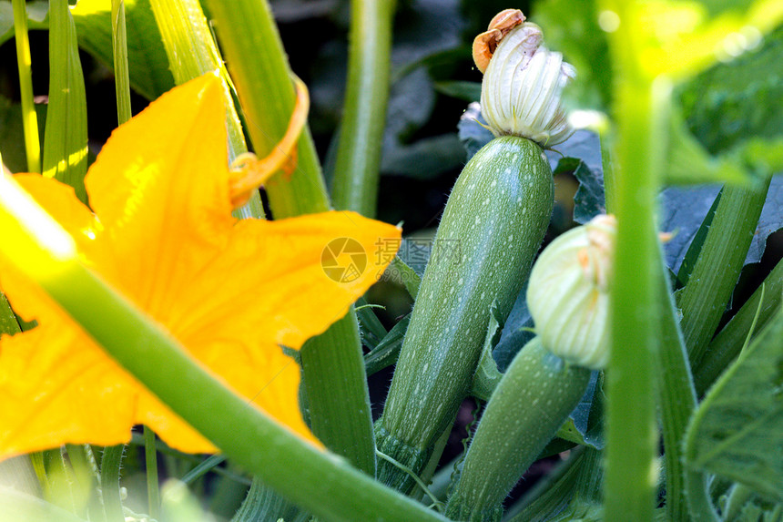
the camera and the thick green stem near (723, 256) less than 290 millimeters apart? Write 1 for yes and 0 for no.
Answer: 0
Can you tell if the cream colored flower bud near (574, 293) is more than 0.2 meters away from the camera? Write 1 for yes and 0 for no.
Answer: 1
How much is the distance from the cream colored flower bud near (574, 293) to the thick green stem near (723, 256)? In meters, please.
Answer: about 0.136 meters
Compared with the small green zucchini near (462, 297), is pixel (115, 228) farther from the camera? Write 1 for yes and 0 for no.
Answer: 0
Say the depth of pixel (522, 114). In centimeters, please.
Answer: about 49.5 centimeters
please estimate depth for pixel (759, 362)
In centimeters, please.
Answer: about 32.9 centimeters
